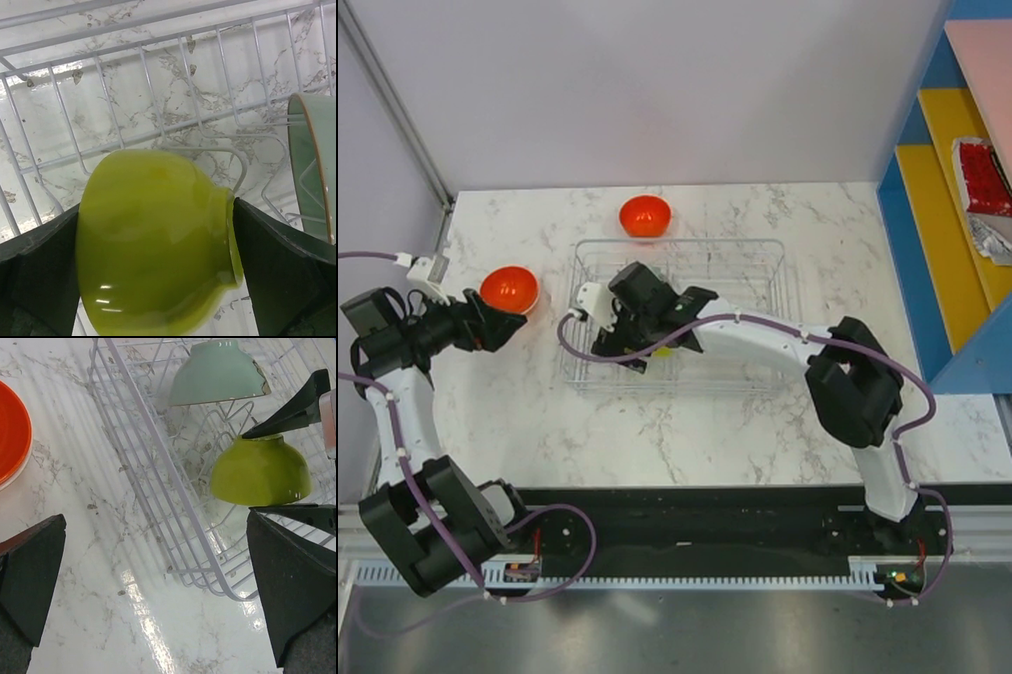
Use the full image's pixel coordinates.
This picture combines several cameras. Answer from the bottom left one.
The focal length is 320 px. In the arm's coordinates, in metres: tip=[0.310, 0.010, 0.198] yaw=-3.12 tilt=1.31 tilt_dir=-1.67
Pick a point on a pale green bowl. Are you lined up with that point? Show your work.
Pale green bowl: pixel (214, 372)
Spot straight below the gripper: (83, 570)
Gap right in the picture ~ 0.100 m
Gap up in the picture ~ 0.191 m
Picture right, in the arm's axes = (cos(yaw), sin(yaw)) = (cos(-3.12), sin(-3.12)) = (-1.000, -0.022)
Picture up, in the arm's axes = (-sin(yaw), cos(yaw)) = (0.022, -1.000)
Move = gap right * picture right + gap up * picture up = 0.100 * (-1.000, -0.022) + 0.191 * (0.022, -1.000) = (-0.096, -0.193) m
New position = tip + move = (0.310, 0.010) + (-0.096, -0.193) = (0.214, -0.183) m
Distance to move = sqrt((-0.096)**2 + (-0.193)**2) = 0.216 m
Lined up (within 0.02 m)? 0.216 >= 0.02, so no
